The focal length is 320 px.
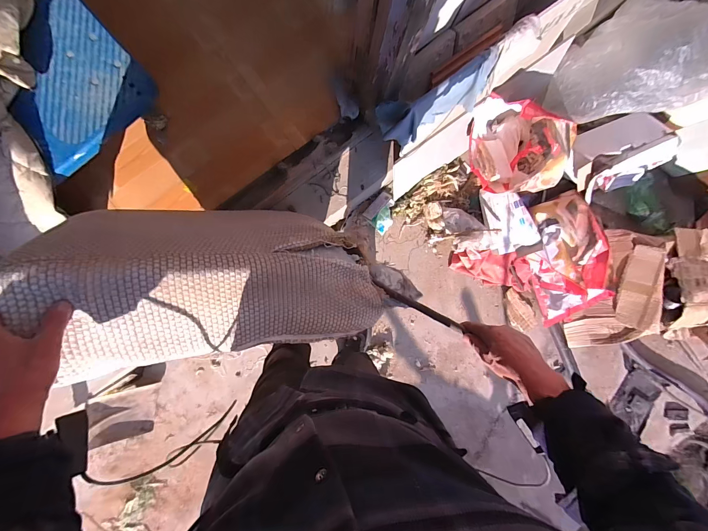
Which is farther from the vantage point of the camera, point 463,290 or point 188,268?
point 463,290

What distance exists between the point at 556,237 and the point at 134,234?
1321 mm

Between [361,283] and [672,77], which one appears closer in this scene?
[361,283]

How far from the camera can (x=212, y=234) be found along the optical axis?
0.568m

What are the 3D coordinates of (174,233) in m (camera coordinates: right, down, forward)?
(-0.300, -0.053, 0.528)

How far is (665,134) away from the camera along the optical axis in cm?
112.6

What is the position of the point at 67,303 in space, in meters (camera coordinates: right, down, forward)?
(-0.383, 0.051, 0.422)

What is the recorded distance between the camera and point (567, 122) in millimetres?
1132

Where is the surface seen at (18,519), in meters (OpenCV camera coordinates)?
(-0.299, 0.226, 0.281)

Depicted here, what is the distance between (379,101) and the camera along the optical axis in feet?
2.753

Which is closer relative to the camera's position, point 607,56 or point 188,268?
point 188,268

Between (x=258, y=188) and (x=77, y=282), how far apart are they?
0.682 meters

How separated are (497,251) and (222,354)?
1197 mm

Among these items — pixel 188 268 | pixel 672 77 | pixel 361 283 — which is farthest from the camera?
pixel 672 77

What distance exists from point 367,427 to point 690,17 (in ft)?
4.854

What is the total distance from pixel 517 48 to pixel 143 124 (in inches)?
44.47

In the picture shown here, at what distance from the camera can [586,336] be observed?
1.389 meters

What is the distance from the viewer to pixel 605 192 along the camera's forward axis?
132.9 centimetres

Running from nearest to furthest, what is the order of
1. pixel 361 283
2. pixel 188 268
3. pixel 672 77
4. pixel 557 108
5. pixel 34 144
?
pixel 188 268 → pixel 361 283 → pixel 34 144 → pixel 672 77 → pixel 557 108

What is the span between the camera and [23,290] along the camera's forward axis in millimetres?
393

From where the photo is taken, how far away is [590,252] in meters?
1.259

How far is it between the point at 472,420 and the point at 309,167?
1285 millimetres

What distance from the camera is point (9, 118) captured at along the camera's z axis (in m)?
0.721
